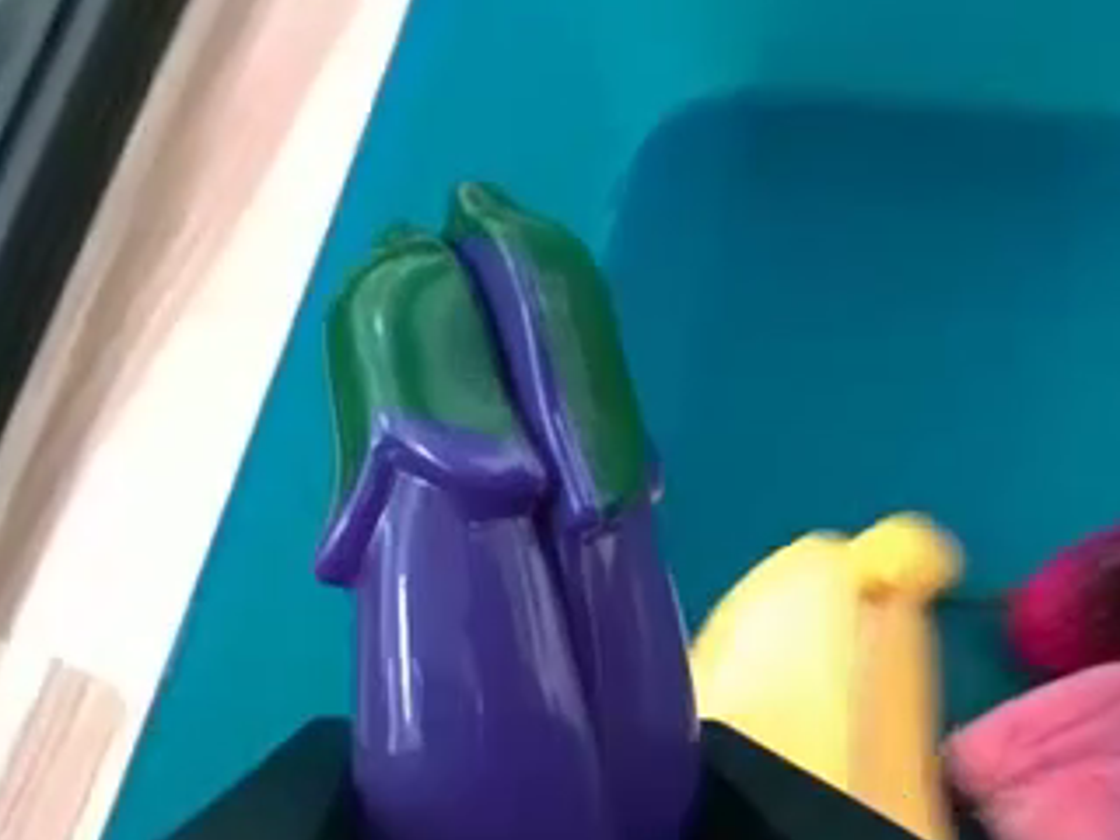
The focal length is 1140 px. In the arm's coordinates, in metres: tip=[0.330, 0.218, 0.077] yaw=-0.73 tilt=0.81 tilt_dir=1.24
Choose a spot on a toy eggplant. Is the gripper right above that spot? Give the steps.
Toy eggplant: pixel (526, 768)
Going straight down, the gripper lands at: (513, 768)
Error right in the picture ≈ 0.009 m
Error up in the picture ≈ -0.005 m
Picture right, in the arm's axes = (cos(yaw), sin(yaw)) = (cos(-0.73), sin(-0.73)) = (0.745, -0.667)
Picture up, in the arm's axes = (-sin(yaw), cos(yaw)) = (0.667, 0.745)
Move = error right × picture right + error up × picture up = 0.009 × (0.745, -0.667) + (-0.005) × (0.667, 0.745) = (0.003, -0.010) m
Goal = tip + move = (0.330, 0.218) + (0.003, -0.010) = (0.333, 0.208) m
Length of the move = √(0.003² + (-0.010)²) = 0.010 m
Lined up (within 0.02 m)? 0.010 < 0.02, so yes
